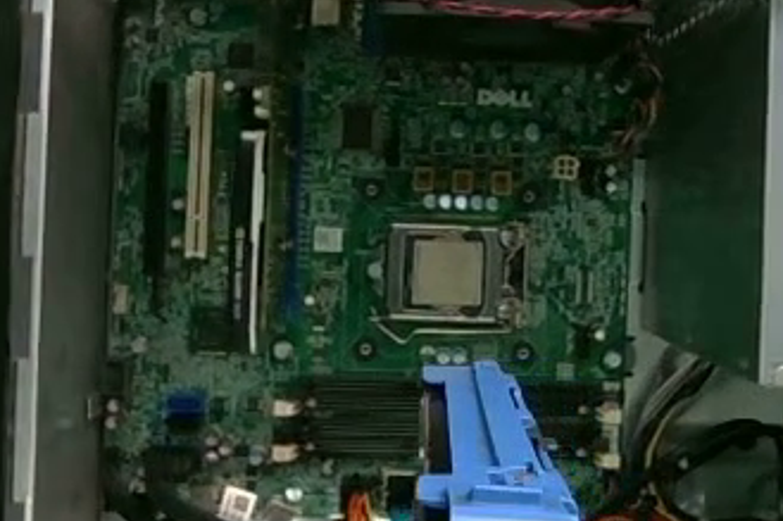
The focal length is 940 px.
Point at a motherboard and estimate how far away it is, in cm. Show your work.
Position in the image: (355, 208)
Opposite edges: (114, 244), (630, 267)
Size in pixels = √((630 − 114)² + (267 − 244)²) = 517 px
Actual size ≈ 24.3 cm
Depth = focal length × actual size / size in pixels = 940 × 24.3 / 517 = 44.2 cm
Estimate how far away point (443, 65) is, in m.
0.447
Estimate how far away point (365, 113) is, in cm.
44.2
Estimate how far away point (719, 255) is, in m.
0.353
